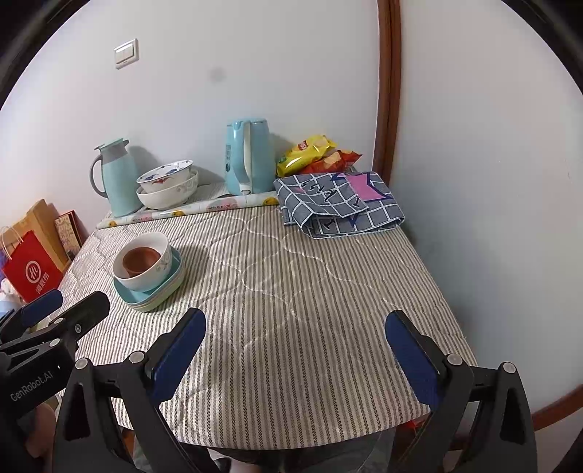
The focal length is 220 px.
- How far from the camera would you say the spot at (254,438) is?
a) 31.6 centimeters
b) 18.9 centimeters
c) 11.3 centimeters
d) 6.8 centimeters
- b) 18.9 centimeters
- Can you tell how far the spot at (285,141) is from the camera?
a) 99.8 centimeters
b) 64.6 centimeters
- b) 64.6 centimeters
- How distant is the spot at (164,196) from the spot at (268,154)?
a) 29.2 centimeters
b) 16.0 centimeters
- a) 29.2 centimeters
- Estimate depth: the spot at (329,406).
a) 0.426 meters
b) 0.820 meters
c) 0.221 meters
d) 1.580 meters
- c) 0.221 meters
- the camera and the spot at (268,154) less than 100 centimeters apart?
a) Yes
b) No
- a) Yes
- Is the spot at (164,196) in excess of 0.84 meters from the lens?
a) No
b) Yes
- a) No
